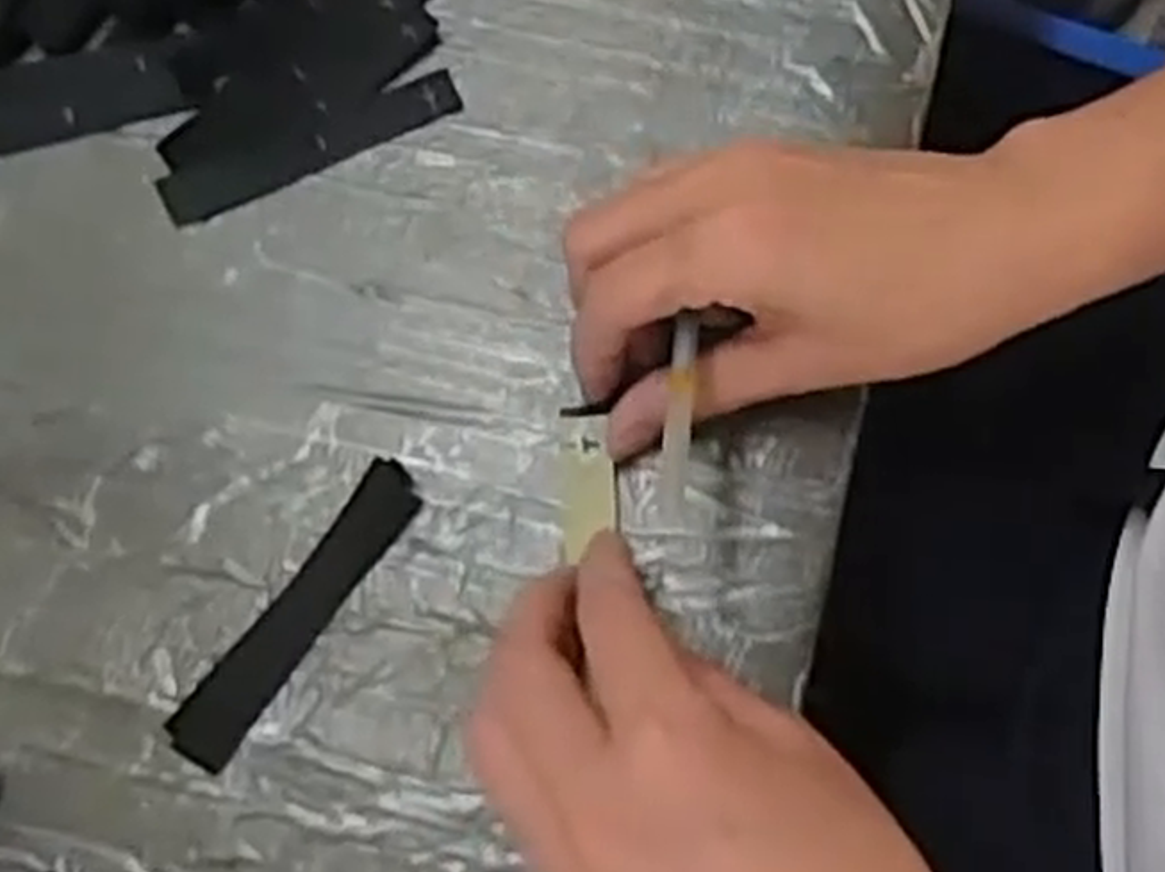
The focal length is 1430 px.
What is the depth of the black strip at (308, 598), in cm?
38.7
